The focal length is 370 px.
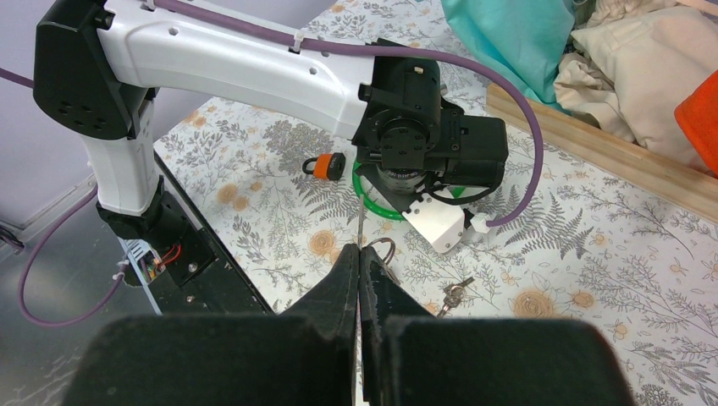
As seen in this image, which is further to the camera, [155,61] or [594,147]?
[594,147]

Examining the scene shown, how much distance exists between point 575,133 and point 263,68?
0.414m

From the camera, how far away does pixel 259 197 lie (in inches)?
24.13

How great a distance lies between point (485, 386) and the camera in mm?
30

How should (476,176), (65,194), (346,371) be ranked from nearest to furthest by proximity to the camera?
(346,371) < (476,176) < (65,194)

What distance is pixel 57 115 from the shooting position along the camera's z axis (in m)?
0.293

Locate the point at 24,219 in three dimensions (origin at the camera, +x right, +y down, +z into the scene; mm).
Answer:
(-679, 25, 726)

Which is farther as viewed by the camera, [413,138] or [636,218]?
[636,218]

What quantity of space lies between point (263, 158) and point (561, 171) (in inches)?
18.85

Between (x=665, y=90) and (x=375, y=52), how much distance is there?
36.0cm

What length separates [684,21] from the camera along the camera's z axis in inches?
16.70

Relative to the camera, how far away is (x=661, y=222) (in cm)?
43.6

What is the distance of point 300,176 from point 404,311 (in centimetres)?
55.0

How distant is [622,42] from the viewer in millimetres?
441

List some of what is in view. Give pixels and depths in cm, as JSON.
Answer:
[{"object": "loose key", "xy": [454, 293], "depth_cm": 45.6}, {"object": "small black-and-orange padlock", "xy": [326, 166], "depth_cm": 58.0}]

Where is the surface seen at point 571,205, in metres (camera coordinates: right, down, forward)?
(0.273, -0.003, 0.473)

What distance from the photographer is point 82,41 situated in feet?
0.782

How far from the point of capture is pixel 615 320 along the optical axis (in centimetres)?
39.7
